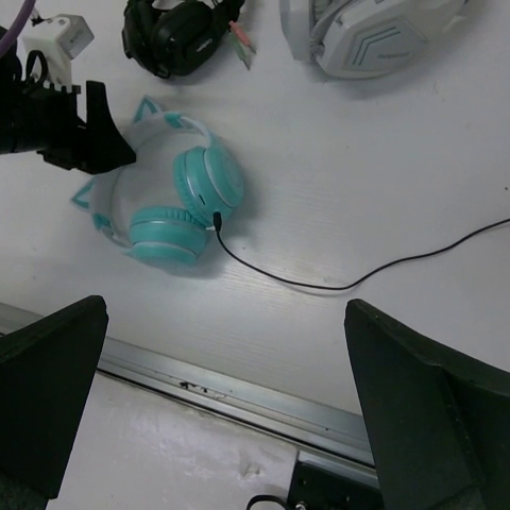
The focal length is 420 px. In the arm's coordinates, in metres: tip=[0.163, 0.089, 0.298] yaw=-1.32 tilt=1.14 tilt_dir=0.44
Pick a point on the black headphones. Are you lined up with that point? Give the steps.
Black headphones: at (172, 41)
Going straight down, the gripper lands at: (344, 334)
Error right in the image: about -0.168 m
Error up in the image: about 0.334 m
Image right, in the arm's axes = (cos(yaw), sin(yaw)) = (cos(-1.32), sin(-1.32)) = (0.248, -0.969)
Image up, in the arm's axes = (-sin(yaw), cos(yaw)) = (0.969, 0.248)
Move = error right * image right + error up * image up = -0.168 * (0.248, -0.969) + 0.334 * (0.969, 0.248) = (0.282, 0.246) m
New position = tip + move = (0.163, 0.089) + (0.282, 0.246) = (0.445, 0.335) m
Length of the move = sqrt(0.282^2 + 0.246^2) = 0.374 m
Lined up (within 0.02 m)? 0.374 >= 0.02, so no
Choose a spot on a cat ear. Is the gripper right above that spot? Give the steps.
Cat ear: at (149, 106)
Going straight down, the gripper lands at: (344, 334)
Error right in the image: about -0.222 m
Error up in the image: about 0.284 m
Image right, in the arm's axes = (cos(yaw), sin(yaw)) = (cos(-1.32), sin(-1.32)) = (0.248, -0.969)
Image up, in the arm's axes = (-sin(yaw), cos(yaw)) = (0.969, 0.248)
Move = error right * image right + error up * image up = -0.222 * (0.248, -0.969) + 0.284 * (0.969, 0.248) = (0.220, 0.286) m
New position = tip + move = (0.163, 0.089) + (0.220, 0.286) = (0.383, 0.375) m
Length of the move = sqrt(0.220^2 + 0.286^2) = 0.361 m
Lined up (within 0.02 m)? 0.361 >= 0.02, so no
